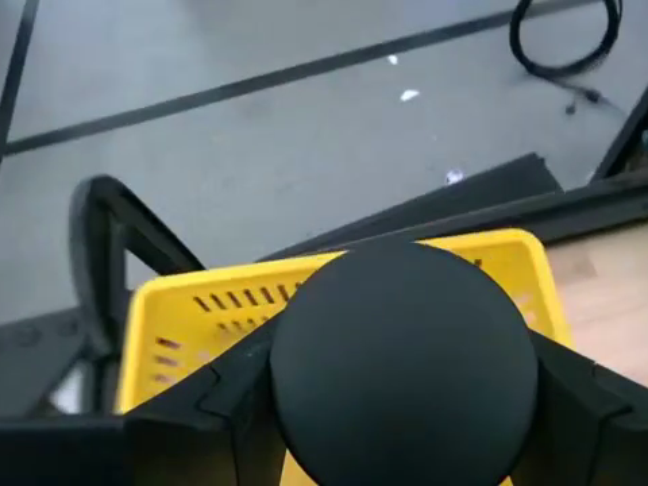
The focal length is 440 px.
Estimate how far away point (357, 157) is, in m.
1.19
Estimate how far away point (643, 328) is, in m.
0.19
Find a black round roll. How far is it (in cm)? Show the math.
Position in the image: (402, 359)
Opposite edges: (272, 365), (536, 363)
Span in the image = sqrt((536 - 272)^2 + (365 - 363)^2) = 264 px
Physical span ≈ 4.5 cm
Distance from the camera = focal length * physical span / span in the image = 440 * 4.5 / 264 = 7.5 cm
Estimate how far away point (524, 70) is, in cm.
124.1
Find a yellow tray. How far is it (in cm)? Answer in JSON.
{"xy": [199, 309], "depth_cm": 18.0}
